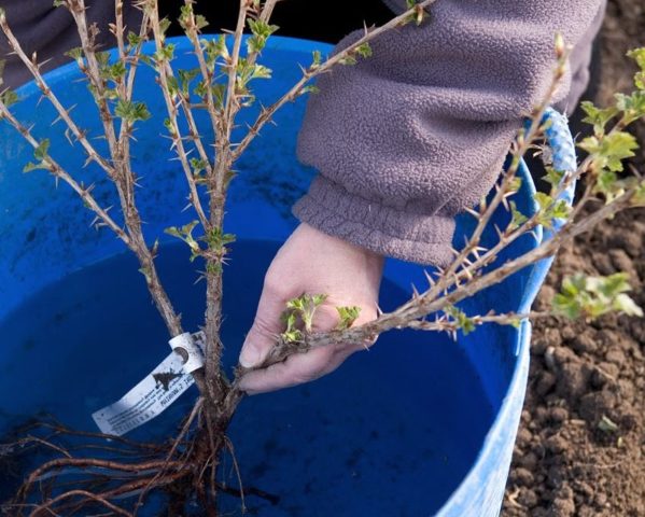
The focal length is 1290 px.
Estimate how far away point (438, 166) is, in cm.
93.6
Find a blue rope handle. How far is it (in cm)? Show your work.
Position in the image: (559, 164)
Edge pixels: (518, 351), (565, 116)
Span in the image = sqrt((565 - 518)**2 + (351 - 116)**2) = 240 px
Physical span ~ 17.5 cm
Depth = focal length * physical span / span in the image = 1290 * 17.5 / 240 = 94.1 cm
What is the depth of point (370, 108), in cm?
94.6
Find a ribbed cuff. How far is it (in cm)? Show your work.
Position in the image: (376, 224)
Edge pixels: (298, 200), (449, 248)
Span in the image = sqrt((449 - 298)**2 + (248 - 200)**2) = 158 px
Physical span ~ 11.7 cm
Depth = focal length * physical span / span in the image = 1290 * 11.7 / 158 = 95.5 cm
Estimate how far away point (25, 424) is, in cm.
119.4
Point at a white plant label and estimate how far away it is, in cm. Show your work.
Position in the image: (149, 394)
Edge pixels: (101, 432), (202, 349)
Span in the image = sqrt((202 - 101)**2 + (432 - 349)**2) = 131 px
Physical span ~ 11.3 cm
Depth = focal length * physical span / span in the image = 1290 * 11.3 / 131 = 111.3 cm
